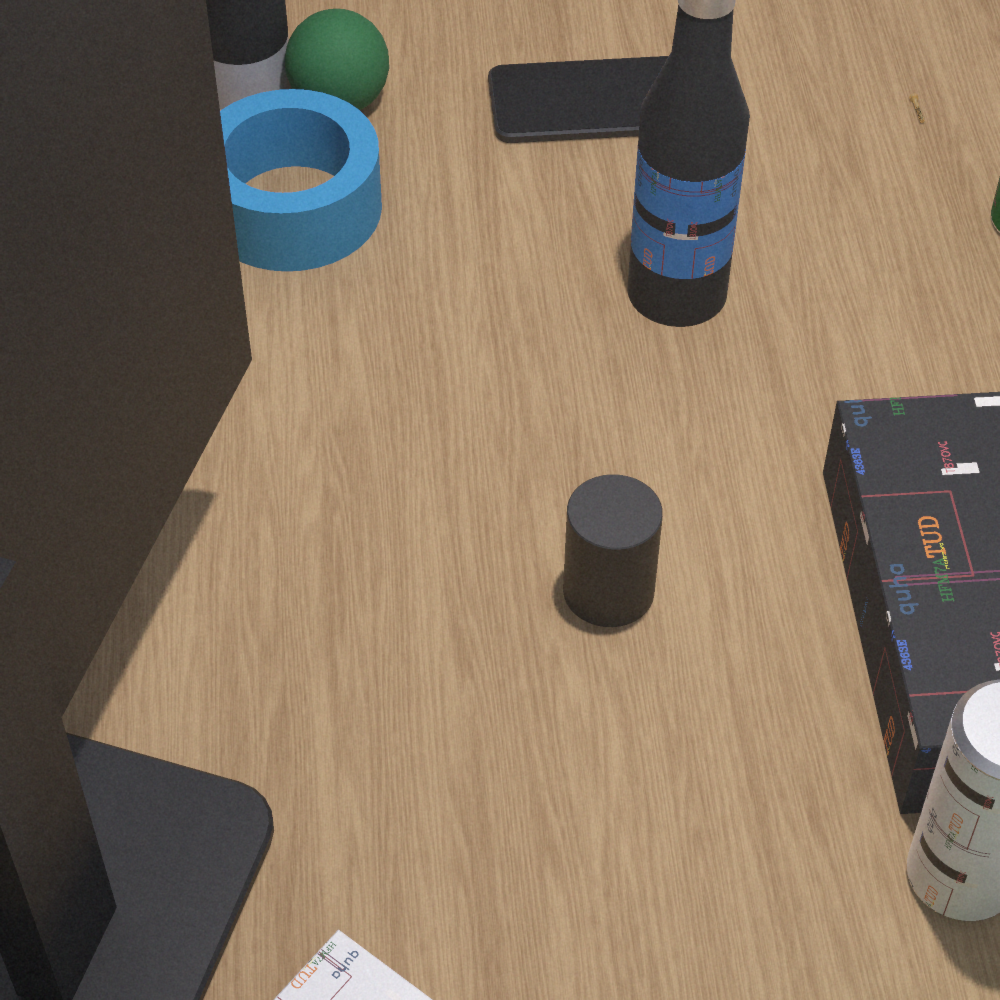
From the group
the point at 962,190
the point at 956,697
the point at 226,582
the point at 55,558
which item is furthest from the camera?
the point at 962,190

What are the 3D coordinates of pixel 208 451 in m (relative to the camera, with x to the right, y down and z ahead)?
(-0.164, -0.027, 1.173)

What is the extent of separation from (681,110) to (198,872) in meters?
0.47

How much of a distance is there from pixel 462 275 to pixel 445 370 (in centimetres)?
7.8

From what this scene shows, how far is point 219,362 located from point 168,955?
283 millimetres

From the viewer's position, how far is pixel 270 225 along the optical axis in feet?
4.05

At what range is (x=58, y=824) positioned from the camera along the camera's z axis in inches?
34.76

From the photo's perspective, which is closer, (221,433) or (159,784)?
(159,784)

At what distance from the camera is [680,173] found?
3.748ft

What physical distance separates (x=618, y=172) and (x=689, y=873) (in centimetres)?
49.7

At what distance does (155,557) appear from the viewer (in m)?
1.13

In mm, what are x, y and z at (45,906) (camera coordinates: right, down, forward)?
(-194, 173, 892)

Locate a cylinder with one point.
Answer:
(611, 550)

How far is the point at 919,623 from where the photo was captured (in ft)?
3.36

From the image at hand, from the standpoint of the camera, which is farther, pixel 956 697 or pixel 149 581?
pixel 149 581

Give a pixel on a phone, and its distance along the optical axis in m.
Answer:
[570, 98], 1.351 m

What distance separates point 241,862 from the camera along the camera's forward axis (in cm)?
99.9

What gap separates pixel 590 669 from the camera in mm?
1082

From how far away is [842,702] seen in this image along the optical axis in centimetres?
107.0
